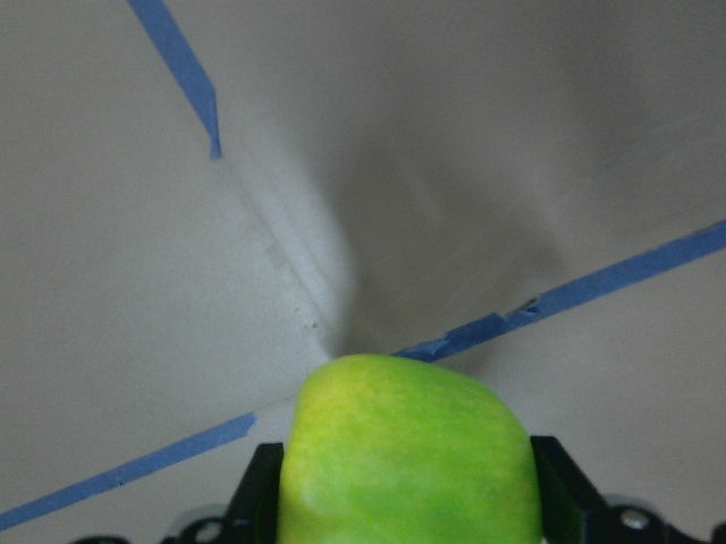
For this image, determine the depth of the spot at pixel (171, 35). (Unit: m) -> ~0.163 meters.
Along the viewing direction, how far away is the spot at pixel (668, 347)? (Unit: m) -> ~0.190 meters.
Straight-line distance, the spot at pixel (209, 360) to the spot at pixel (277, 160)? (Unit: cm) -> ~8.9 centimeters.
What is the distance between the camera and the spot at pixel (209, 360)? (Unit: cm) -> ~21.3 centimeters.
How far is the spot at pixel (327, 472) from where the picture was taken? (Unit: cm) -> ~13.6 centimeters.
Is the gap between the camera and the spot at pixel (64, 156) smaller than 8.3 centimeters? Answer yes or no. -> No.
